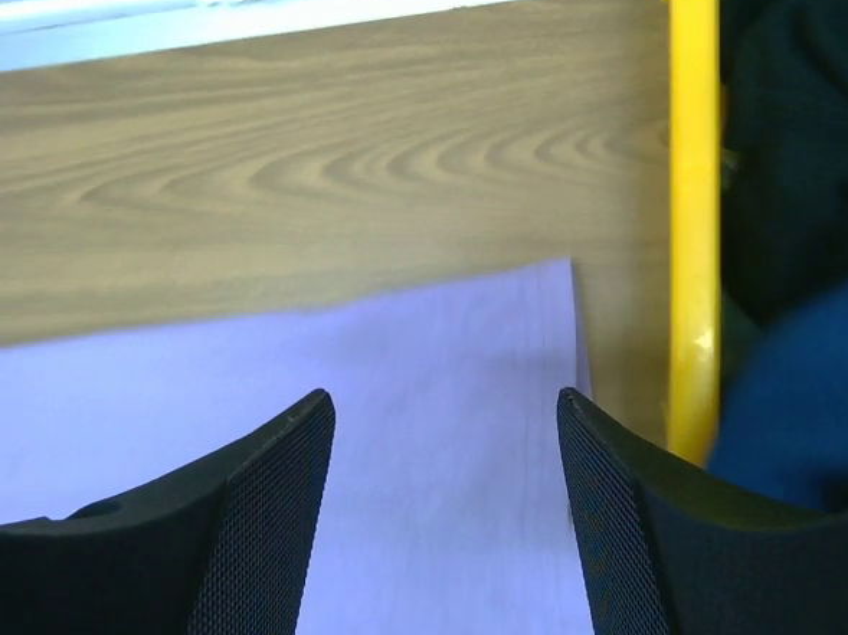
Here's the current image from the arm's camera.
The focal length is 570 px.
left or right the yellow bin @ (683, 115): right
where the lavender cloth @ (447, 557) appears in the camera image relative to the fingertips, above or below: below
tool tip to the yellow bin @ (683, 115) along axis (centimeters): 6.3
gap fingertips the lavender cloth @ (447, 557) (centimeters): 11.2
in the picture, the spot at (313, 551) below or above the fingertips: below
